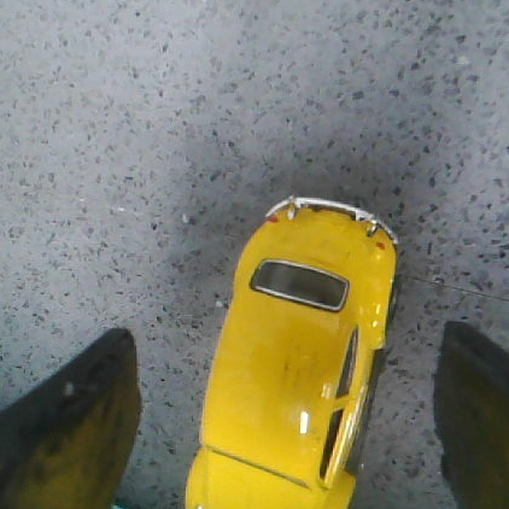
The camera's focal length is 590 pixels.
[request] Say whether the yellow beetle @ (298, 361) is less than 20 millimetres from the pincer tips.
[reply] no
